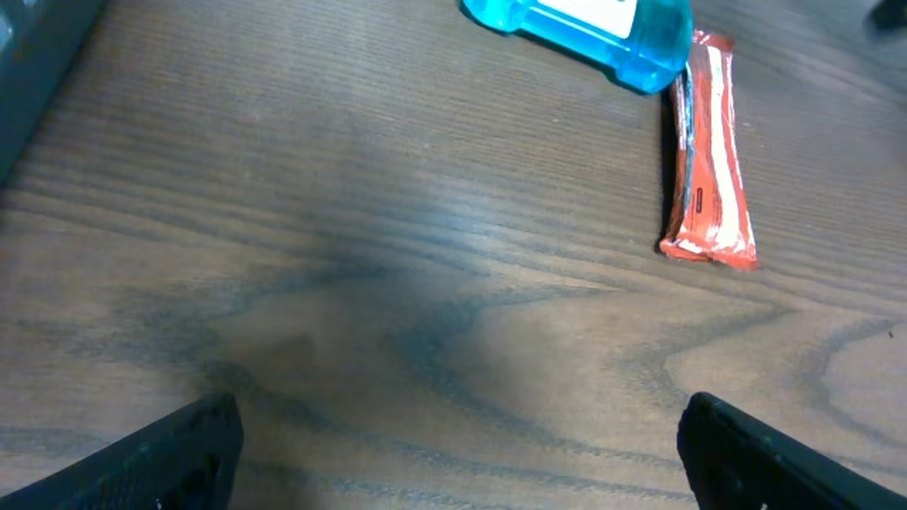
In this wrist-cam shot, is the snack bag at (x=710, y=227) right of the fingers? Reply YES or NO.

YES.

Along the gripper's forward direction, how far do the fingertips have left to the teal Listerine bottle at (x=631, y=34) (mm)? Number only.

208

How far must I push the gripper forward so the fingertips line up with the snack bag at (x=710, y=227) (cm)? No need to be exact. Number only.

15

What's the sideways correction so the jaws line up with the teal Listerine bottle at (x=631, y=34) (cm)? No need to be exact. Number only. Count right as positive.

10

